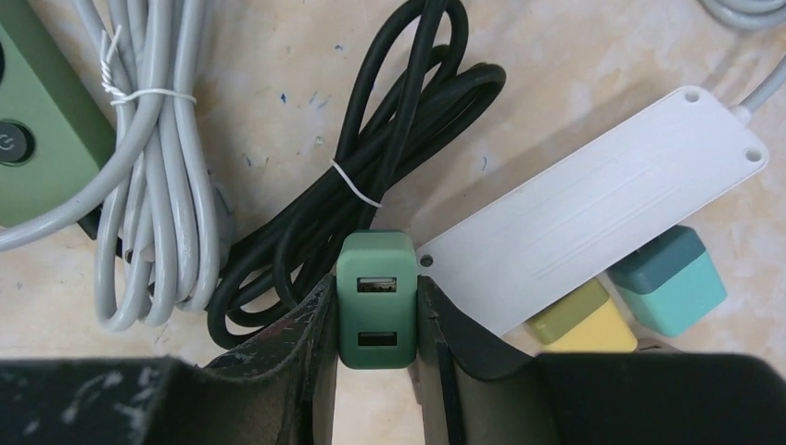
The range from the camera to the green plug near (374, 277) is 12.0 cm.
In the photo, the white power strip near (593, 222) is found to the right of the gripper.
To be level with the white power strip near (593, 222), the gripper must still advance 3.0 cm.
